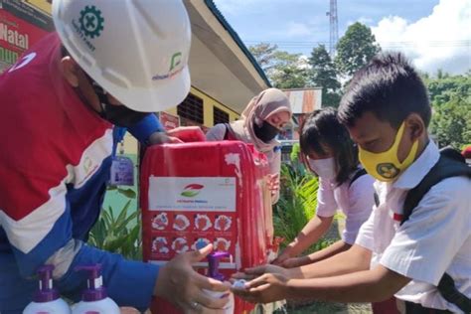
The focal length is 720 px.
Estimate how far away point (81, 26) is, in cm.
143.4
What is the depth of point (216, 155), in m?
1.654
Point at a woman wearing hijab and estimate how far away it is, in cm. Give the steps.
Location: (259, 129)
Edges: (258, 94), (273, 203)
Size in pixels = sqrt((273 - 258)^2 + (203 - 94)^2) = 110 px
True size ≈ 42.8 cm
Depth = focal length * true size / size in pixels = 720 * 42.8 / 110 = 280.1 cm
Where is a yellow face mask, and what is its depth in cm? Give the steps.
Location: (388, 160)
Edges: (367, 170), (417, 145)
Size in pixels = sqrt((417 - 367)^2 + (170 - 145)^2) = 56 px
True size ≈ 13.2 cm
Depth = focal length * true size / size in pixels = 720 * 13.2 / 56 = 169.7 cm
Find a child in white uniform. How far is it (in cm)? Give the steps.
Location: (333, 188)
Edges: (325, 257), (335, 110)
Size in pixels = sqrt((335 - 325)^2 + (257 - 110)^2) = 147 px
True size ≈ 48.1 cm
Depth = focal length * true size / size in pixels = 720 * 48.1 / 147 = 235.6 cm
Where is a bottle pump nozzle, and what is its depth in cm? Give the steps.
Location: (93, 283)
Edges: (90, 265), (95, 300)
Size in pixels = sqrt((95 - 90)^2 + (300 - 265)^2) = 35 px
True size ≈ 6.8 cm
Depth = focal length * true size / size in pixels = 720 * 6.8 / 35 = 139.9 cm
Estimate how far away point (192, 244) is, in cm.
166.5
